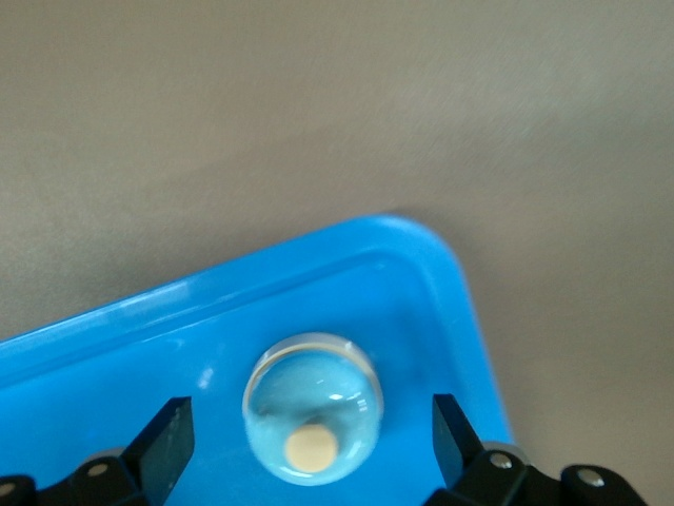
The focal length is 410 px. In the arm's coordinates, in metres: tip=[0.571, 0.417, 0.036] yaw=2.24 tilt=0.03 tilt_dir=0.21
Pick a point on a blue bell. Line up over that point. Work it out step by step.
Blue bell: pixel (313, 396)
Going straight down, the gripper lands at: (312, 403)
Error right in the image ≈ 0.000 m
Error up in the image ≈ 0.002 m
Image right, in the arm's axes = (cos(yaw), sin(yaw)) = (cos(2.24), sin(2.24)) = (-0.620, 0.784)
Image up, in the arm's axes = (-sin(yaw), cos(yaw)) = (-0.784, -0.620)
Move = error right · image right + error up · image up = 0.000 · (-0.620, 0.784) + 0.002 · (-0.784, -0.620) = (-0.002, -0.001) m
Target = tip + move = (0.571, 0.417) + (-0.002, -0.001) = (0.569, 0.416) m
Distance to move = √((-0.002)² + (-0.001)²) = 0.002 m
Already lined up (within 0.02 m)? 0.002 < 0.02, so yes
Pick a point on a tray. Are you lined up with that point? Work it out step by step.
Tray: pixel (127, 348)
Going straight down, the gripper lands at: (312, 403)
Error right in the image ≈ -0.091 m
Error up in the image ≈ 0.011 m
Image right, in the arm's axes = (cos(yaw), sin(yaw)) = (cos(2.24), sin(2.24)) = (-0.620, 0.784)
Image up, in the arm's axes = (-sin(yaw), cos(yaw)) = (-0.784, -0.620)
Move = error right · image right + error up · image up = -0.091 · (-0.620, 0.784) + 0.011 · (-0.784, -0.620) = (0.048, -0.078) m
Target = tip + move = (0.571, 0.417) + (0.048, -0.078) = (0.619, 0.339) m
Distance to move = √(0.048² + (-0.078)²) = 0.092 m
Lined up (within 0.02 m)? 0.092 ≥ 0.02, so no
